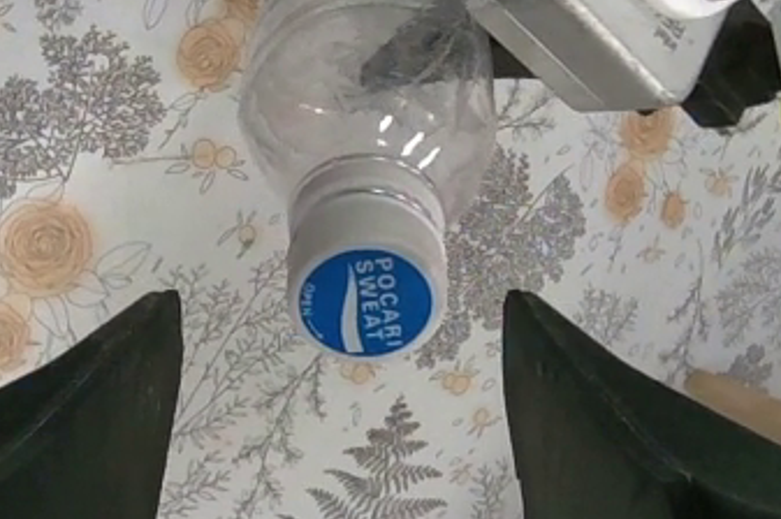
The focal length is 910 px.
Q: The left gripper takes the cap at pixel <365, 260> and the right gripper takes the bottle at pixel <365, 93>, both held across their width. Which gripper is opened further, right arm or left arm?
A: right arm
Q: With a gradient filter shading the upper part of the frame, which of the bottle at pixel <365, 93> or the cap at pixel <365, 260> receives heavier shading?
A: the bottle
Q: Set down on a tray, which would leave more free space on it, the cap at pixel <365, 260> or the bottle at pixel <365, 93>?
A: the cap
